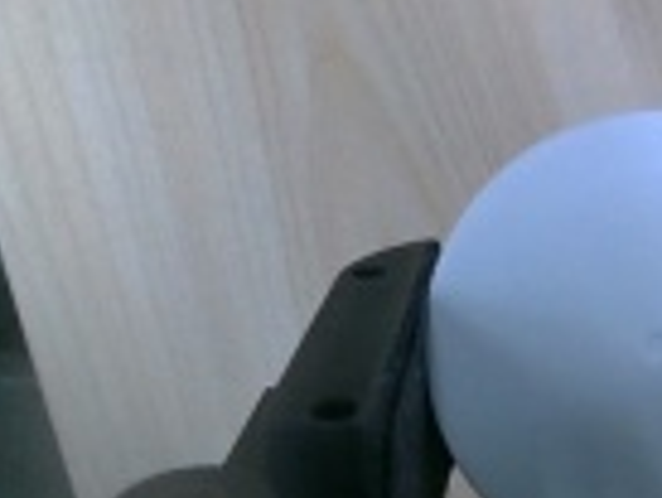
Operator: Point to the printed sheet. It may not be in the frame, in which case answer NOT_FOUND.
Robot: NOT_FOUND
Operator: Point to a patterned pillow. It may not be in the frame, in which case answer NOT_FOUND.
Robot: NOT_FOUND
